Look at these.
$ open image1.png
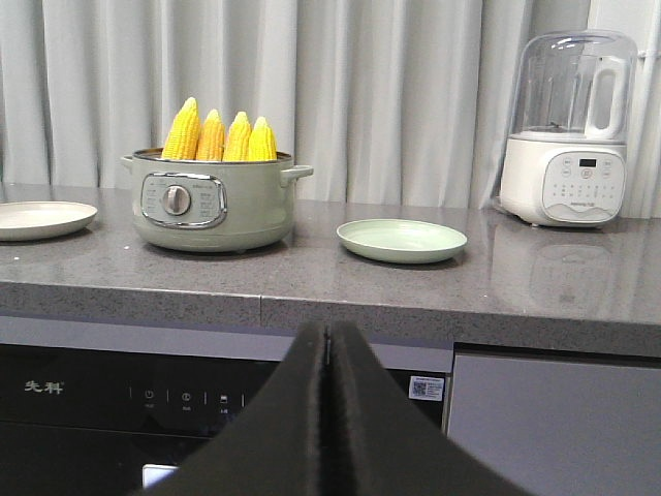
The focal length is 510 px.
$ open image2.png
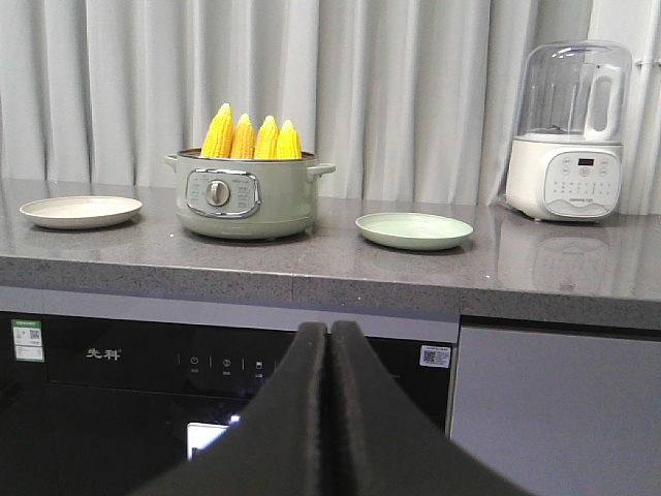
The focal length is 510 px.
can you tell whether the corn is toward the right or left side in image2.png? left
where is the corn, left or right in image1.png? left
